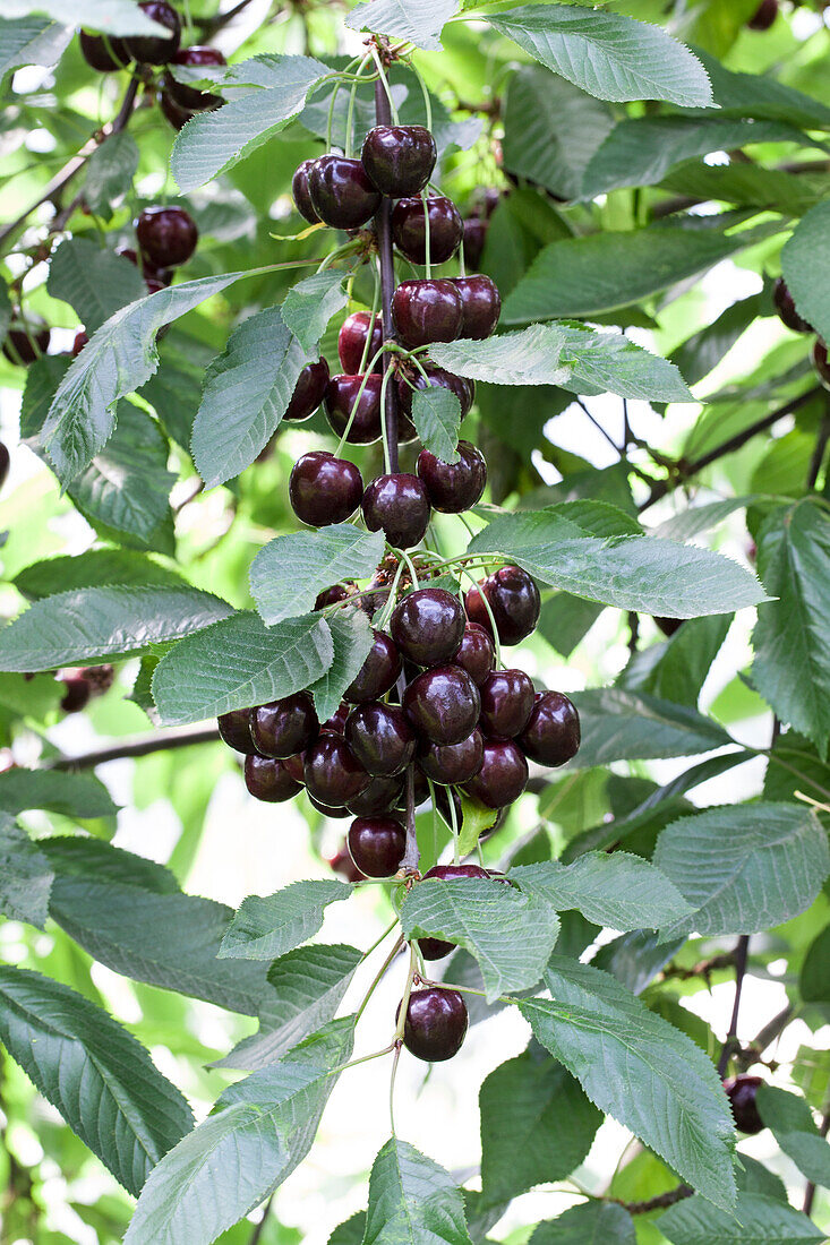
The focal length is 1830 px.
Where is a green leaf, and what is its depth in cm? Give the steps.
Pixel: (639, 1072)
Edge pixels: (546, 972), (733, 1204)
Size in pixels = √((733 - 546)² + (1204 - 972)²) = 298 px
Physical size ≈ 9.3 cm
Distance from the camera = focal length · physical size / size in pixels = 1830 · 9.3 / 298 = 57.1 cm
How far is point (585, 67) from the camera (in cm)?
60.6
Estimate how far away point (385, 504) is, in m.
0.600
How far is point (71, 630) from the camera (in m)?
0.620
